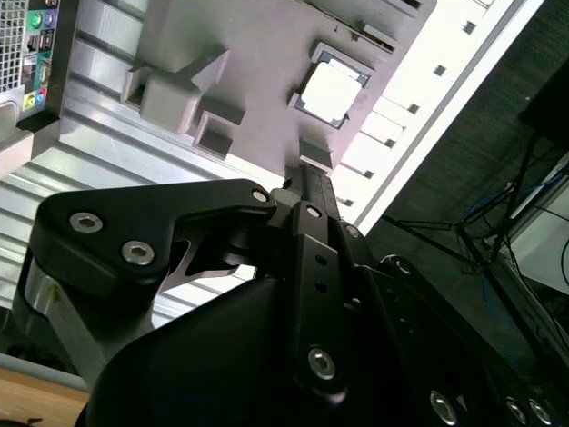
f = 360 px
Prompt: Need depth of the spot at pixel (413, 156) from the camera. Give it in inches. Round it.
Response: 15

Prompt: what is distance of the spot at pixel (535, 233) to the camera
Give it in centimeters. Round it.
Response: 124

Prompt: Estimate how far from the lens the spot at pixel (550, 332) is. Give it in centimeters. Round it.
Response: 102

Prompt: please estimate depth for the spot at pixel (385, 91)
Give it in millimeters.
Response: 337

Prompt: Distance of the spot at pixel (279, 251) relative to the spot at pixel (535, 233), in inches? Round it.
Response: 56

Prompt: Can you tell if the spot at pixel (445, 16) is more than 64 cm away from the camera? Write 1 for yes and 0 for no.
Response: 0

